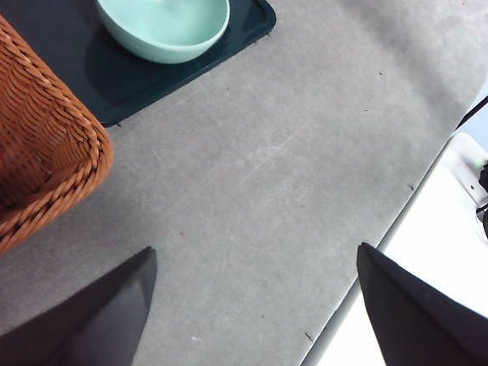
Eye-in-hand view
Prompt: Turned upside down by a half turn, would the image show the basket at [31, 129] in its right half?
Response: Yes

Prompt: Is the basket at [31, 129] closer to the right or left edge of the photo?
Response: Left

